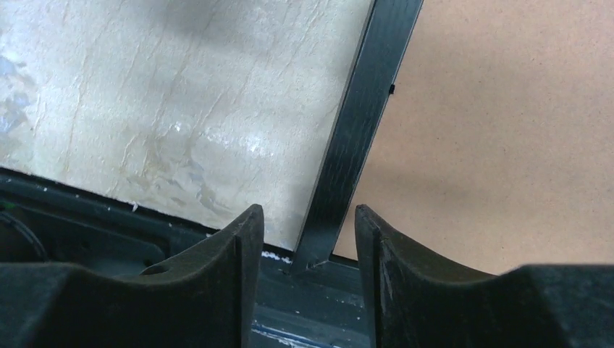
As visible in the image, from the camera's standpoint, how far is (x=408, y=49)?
0.14 metres

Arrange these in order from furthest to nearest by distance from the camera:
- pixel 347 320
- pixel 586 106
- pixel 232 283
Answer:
pixel 347 320 → pixel 586 106 → pixel 232 283

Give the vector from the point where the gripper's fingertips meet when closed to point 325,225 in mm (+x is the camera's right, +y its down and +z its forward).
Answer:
(8, 9, 15)

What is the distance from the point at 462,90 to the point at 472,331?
0.12 metres

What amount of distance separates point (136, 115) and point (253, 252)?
11.4 cm

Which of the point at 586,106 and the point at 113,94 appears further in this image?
the point at 113,94

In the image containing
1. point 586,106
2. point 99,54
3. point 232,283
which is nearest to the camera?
point 232,283

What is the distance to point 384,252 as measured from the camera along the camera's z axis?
95 mm

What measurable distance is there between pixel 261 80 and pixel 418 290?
135mm

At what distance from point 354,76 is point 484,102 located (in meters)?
0.06

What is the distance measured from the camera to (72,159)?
190mm

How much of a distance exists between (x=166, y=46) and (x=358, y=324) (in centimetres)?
20.6

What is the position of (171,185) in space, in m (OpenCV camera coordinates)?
(-0.086, 0.004, 0.191)

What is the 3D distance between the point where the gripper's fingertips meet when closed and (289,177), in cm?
4.0

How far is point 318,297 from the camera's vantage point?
20.9 centimetres

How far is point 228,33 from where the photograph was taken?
6.25 inches

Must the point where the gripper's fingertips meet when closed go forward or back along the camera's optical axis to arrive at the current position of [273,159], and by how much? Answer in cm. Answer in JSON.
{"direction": "forward", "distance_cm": 3.1}

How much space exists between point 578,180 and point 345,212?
0.383 feet

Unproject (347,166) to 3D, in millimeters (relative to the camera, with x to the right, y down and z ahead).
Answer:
(17, -6, 154)

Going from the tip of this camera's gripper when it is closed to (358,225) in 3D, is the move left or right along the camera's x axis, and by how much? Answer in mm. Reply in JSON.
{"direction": "right", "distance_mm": 23}

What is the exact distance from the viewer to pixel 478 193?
0.525 ft

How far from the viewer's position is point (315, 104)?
169 mm

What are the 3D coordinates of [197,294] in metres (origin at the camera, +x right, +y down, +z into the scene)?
(-0.024, 0.024, 0.064)

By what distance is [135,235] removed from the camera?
7.77 inches

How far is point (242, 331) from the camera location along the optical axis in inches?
4.19

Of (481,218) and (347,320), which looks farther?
(347,320)

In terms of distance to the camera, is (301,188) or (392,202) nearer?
(392,202)
